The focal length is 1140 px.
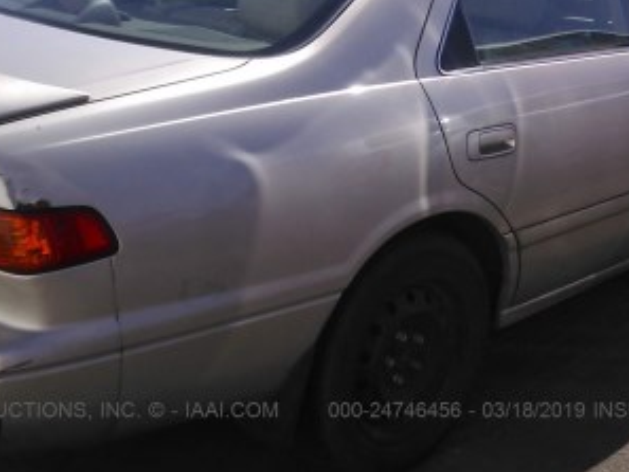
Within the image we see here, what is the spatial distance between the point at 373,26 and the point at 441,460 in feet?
4.26

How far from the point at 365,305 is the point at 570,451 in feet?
3.05

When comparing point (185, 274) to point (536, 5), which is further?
point (536, 5)

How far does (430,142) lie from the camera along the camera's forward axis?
299cm

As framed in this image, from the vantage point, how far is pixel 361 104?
9.43 ft

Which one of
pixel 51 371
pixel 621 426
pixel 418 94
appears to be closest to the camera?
pixel 51 371

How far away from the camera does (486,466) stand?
11.1 feet

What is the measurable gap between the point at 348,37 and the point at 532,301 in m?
1.13

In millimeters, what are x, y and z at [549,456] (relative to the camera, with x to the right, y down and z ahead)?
(696, 649, 3444)

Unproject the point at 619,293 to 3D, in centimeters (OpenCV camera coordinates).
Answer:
(123, 23, 463)

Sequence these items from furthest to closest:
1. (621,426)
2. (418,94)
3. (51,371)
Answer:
(621,426) → (418,94) → (51,371)

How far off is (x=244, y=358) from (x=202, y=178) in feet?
1.54

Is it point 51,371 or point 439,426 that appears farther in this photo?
point 439,426

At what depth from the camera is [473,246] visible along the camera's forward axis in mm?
3336

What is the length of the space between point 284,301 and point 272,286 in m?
0.06

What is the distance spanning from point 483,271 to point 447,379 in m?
0.33

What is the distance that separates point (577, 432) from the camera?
11.7ft

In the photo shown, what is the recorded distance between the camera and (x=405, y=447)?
328 cm

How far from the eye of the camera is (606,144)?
352 centimetres

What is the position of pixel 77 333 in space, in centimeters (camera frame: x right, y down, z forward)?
(-50, 20, 243)

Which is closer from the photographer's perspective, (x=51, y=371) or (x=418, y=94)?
(x=51, y=371)

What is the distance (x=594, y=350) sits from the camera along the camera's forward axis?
413 centimetres

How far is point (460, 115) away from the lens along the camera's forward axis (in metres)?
3.07
